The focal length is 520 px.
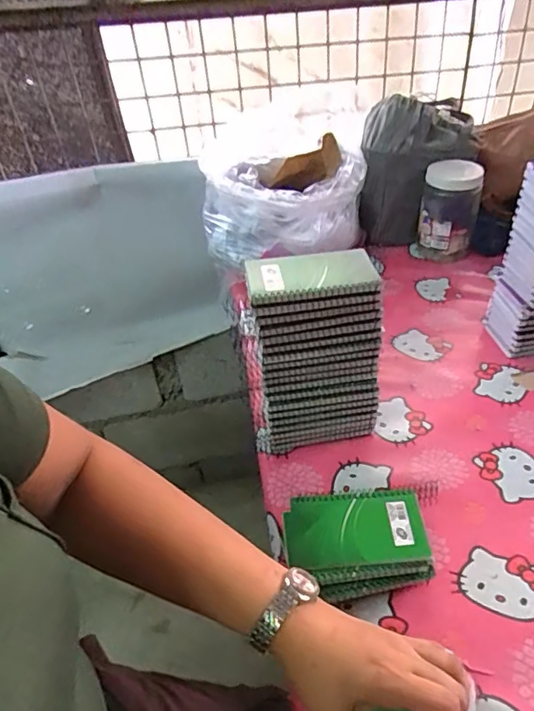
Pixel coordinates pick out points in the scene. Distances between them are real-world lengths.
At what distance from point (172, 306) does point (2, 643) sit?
3.156 feet

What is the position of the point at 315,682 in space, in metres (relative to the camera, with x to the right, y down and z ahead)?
(0.032, 0.219, 0.333)

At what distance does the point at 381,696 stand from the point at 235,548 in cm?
14.3

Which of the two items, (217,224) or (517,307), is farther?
(217,224)

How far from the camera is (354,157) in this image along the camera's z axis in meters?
0.931

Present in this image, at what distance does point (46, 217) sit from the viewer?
106.0 centimetres

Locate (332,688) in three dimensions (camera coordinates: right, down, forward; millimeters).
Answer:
(43, 218, 325)

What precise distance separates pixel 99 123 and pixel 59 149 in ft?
0.302

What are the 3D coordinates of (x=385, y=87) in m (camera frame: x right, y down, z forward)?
(0.231, -0.510, 1.028)

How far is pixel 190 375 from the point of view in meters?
1.260

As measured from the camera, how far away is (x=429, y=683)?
31.0 centimetres

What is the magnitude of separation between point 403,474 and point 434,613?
16.7 cm

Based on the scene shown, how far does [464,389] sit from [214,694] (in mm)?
480

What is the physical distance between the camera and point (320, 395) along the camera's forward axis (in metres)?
0.598

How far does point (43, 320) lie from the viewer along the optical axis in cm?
113.0

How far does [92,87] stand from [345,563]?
0.971 metres

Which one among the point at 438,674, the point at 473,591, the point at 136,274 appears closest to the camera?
the point at 438,674

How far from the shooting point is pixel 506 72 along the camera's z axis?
1045 millimetres

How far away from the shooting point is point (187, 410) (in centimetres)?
131.1

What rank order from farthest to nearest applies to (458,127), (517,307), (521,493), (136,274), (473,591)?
(136,274) → (458,127) → (517,307) → (521,493) → (473,591)

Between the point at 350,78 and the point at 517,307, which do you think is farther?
the point at 350,78

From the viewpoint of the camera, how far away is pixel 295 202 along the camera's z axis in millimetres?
895
